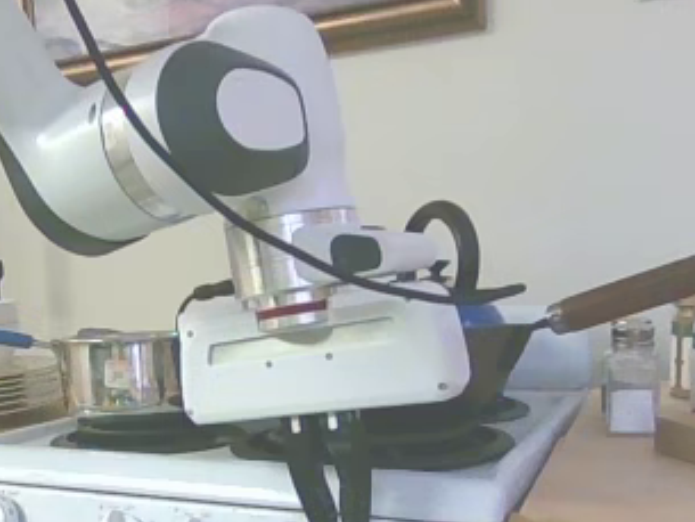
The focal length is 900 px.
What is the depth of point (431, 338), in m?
0.52
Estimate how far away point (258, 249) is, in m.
0.55
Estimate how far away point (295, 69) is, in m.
0.54
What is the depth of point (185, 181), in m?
0.48
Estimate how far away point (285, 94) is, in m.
0.50
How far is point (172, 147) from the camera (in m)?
0.47
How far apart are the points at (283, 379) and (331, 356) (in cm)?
3.9
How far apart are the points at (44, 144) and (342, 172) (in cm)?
18.4
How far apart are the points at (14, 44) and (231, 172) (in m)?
0.16
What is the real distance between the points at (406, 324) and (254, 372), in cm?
11.3
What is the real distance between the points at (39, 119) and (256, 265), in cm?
15.6
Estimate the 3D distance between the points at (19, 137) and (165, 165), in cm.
11.2
